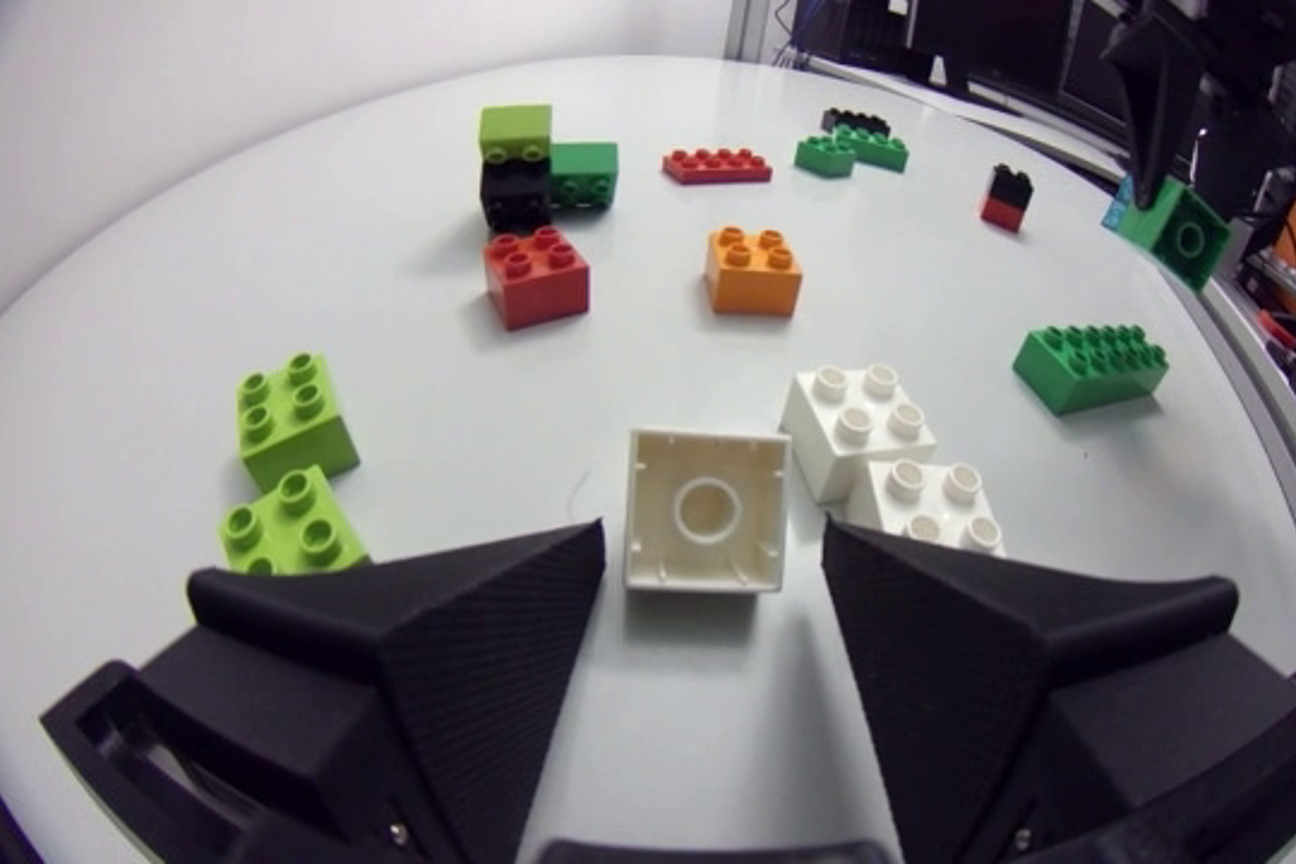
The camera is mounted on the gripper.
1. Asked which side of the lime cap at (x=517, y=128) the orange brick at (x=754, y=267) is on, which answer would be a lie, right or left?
left
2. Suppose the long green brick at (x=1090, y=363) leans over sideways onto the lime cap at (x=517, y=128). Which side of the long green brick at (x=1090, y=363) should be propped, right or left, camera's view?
left
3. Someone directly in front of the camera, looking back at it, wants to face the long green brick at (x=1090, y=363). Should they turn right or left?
left
